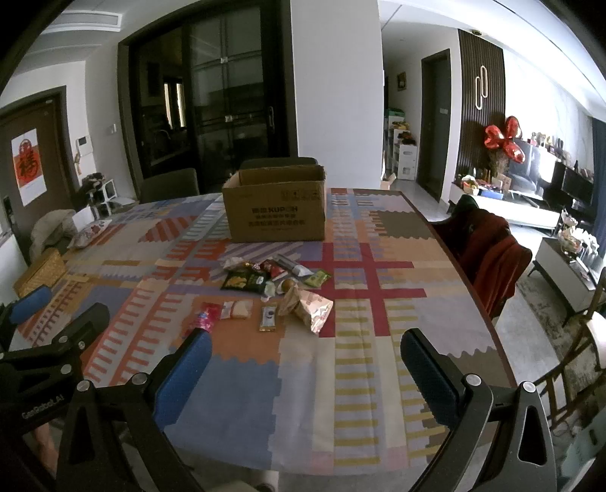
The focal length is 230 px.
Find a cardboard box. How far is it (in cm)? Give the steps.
Location: (270, 204)
Edges: (224, 205), (325, 202)
Size in pixels = sqrt((325 - 224)**2 + (205 - 202)**2) = 101 px
Real size ~ 23.0 cm
Distance from the camera = focal length * real size / size in pixels = 230 * 23.0 / 101 = 52.4 cm
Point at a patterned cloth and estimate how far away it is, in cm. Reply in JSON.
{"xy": [291, 398], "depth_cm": 26.0}
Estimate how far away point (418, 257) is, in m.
0.491
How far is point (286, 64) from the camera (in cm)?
113.4
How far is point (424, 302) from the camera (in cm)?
38.0
